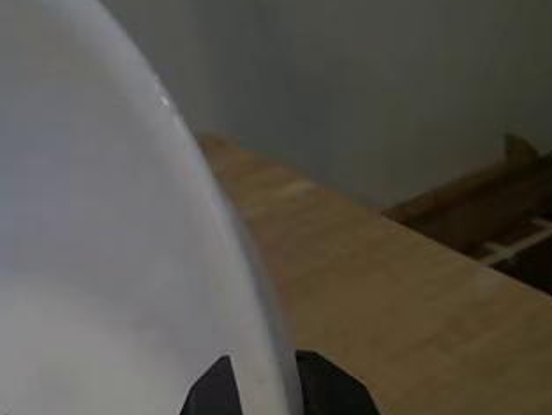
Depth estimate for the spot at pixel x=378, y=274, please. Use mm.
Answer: 377 mm from the camera.
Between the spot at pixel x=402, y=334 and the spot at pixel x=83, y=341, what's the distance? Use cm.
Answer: I get 22.1 cm.
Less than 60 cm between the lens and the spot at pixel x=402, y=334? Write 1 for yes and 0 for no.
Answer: 1
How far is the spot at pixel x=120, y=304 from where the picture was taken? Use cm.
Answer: 11.8 cm, roughly.
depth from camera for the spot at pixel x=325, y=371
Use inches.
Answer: Looks like 3.2 in.
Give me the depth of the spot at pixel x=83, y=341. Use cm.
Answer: About 12.5 cm from the camera.
